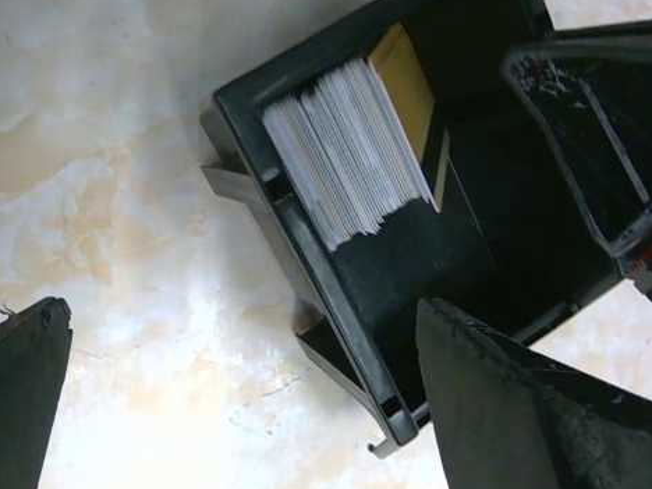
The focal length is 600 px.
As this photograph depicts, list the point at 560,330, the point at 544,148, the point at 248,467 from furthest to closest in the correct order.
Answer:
the point at 560,330 > the point at 248,467 > the point at 544,148

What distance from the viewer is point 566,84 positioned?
20.3 cm

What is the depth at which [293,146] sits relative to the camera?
0.20 meters

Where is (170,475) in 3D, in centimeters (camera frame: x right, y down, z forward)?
(-7.2, 10.7, 27.2)

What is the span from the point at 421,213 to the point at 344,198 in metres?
0.10

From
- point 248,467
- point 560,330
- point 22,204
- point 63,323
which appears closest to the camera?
point 63,323

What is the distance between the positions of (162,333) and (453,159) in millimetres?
160

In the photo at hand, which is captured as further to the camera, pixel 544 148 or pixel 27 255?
pixel 544 148

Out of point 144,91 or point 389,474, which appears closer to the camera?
point 144,91

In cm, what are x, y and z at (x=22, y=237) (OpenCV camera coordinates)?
(-12.2, -0.3, 22.8)

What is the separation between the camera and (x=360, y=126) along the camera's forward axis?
0.21 metres

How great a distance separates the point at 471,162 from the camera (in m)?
0.29

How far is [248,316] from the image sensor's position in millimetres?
275

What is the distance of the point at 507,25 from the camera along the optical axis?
0.735ft

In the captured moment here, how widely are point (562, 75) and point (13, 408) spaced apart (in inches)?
7.31

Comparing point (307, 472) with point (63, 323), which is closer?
point (63, 323)

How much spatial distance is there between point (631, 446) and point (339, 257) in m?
0.21

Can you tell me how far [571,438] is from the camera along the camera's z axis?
0.09m

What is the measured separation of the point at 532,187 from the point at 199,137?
148 mm

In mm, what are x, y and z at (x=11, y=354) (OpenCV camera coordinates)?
(-58, 21, 105)

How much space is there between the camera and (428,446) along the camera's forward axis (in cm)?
33.1

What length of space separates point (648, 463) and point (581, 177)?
15.2 cm

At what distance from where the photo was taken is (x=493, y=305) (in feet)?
0.98
